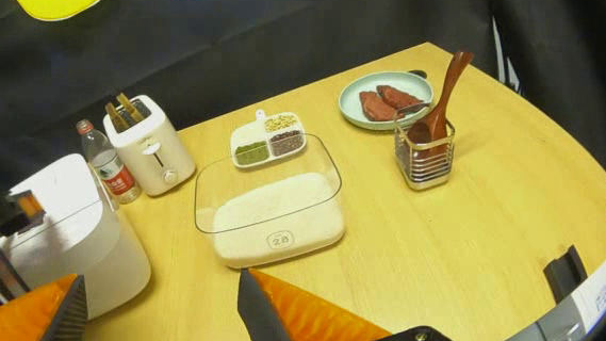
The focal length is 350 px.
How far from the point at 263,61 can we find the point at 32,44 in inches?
25.22

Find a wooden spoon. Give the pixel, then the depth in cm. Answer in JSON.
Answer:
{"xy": [443, 97], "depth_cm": 45.9}

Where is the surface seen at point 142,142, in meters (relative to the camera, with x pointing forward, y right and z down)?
(0.580, -0.297, -0.058)

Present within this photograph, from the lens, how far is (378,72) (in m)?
0.76

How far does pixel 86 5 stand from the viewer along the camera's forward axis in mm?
625

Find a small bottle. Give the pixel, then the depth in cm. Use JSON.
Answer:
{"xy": [111, 168], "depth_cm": 60.7}

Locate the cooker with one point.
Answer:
(74, 240)

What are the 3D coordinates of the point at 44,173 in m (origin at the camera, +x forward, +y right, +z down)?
(0.500, -0.473, 0.016)

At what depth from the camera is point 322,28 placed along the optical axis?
0.89 metres

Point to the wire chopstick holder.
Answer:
(423,156)

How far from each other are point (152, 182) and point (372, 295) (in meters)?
0.49

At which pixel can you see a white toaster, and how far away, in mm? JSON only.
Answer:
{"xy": [149, 144], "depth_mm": 590}

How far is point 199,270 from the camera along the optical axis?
498mm

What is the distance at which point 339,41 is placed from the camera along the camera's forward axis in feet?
3.03

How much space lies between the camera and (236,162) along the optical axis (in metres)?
0.68

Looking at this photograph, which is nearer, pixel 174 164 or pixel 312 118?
pixel 174 164

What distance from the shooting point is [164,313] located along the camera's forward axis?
43.6 cm

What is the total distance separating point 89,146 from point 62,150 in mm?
374

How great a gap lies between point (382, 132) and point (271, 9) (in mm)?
482

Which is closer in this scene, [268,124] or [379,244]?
[379,244]

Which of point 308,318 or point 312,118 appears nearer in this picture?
point 308,318

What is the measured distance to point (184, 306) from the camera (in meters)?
0.44
